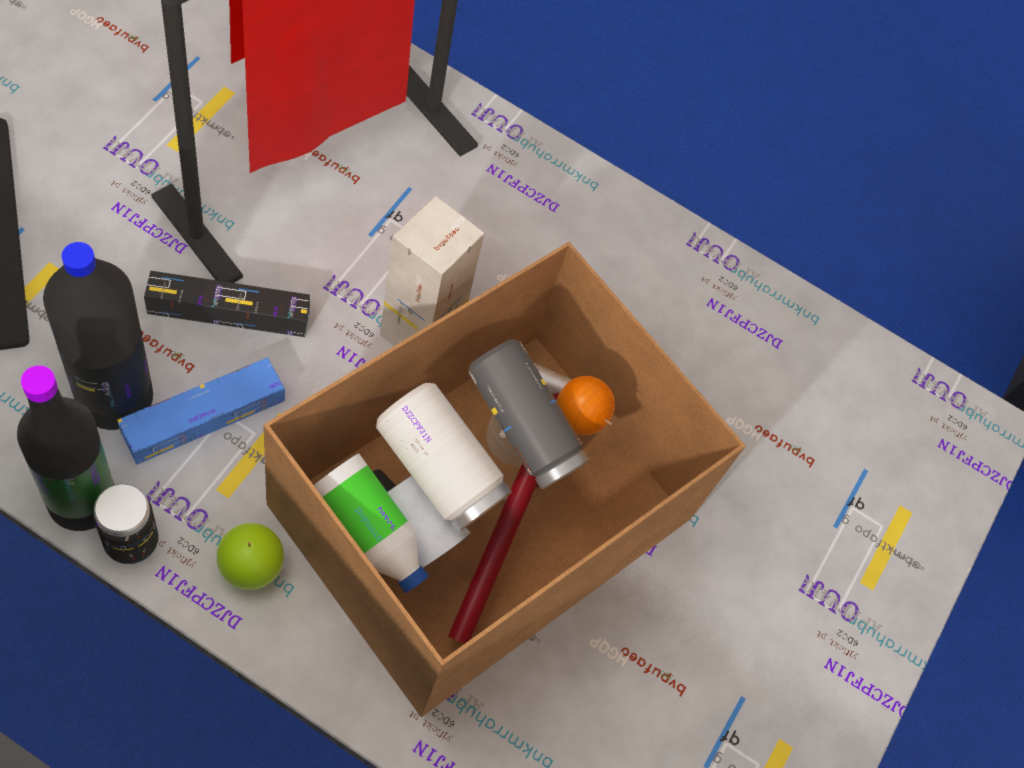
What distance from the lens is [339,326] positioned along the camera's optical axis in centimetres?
164.9

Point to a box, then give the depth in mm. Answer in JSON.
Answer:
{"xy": [227, 303], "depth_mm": 1592}

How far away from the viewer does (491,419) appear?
5.151 feet

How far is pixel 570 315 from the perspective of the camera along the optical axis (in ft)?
5.158

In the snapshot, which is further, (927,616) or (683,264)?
(683,264)

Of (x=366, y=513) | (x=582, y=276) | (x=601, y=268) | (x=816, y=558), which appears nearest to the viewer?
(x=366, y=513)

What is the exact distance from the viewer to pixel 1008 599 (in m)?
2.546

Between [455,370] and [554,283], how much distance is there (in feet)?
0.508

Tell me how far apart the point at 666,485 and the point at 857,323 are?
1.234 ft

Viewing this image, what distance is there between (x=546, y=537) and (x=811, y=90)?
181.7 centimetres

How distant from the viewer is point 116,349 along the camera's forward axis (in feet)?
4.554

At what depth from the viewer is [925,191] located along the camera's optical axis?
295.9cm

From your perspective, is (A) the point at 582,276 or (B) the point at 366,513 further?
(A) the point at 582,276

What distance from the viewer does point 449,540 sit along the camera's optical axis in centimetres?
139.6

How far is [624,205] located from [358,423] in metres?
0.518

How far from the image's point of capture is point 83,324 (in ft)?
4.372

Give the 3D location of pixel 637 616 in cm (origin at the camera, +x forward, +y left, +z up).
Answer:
(154.0, -14.4, -26.7)

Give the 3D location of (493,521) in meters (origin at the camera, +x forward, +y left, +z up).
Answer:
(1.562, 0.022, -0.160)
